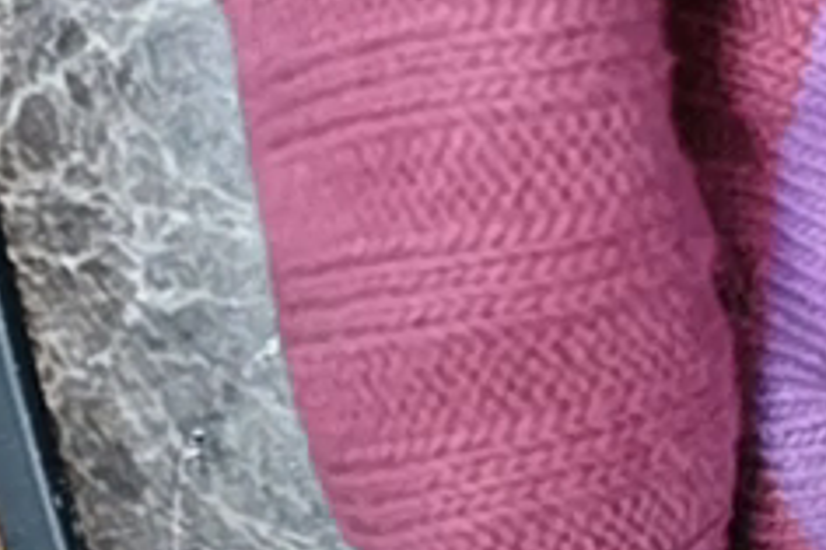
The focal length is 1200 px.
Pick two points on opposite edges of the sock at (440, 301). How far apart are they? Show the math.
Physical size ≈ 2.9 cm
Edge pixels: (281, 331), (711, 251)
Size in pixels = sqrt((711 - 281)^2 + (331 - 251)^2) = 437 px
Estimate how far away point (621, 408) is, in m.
0.07
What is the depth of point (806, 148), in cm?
8.9
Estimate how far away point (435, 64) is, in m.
0.07
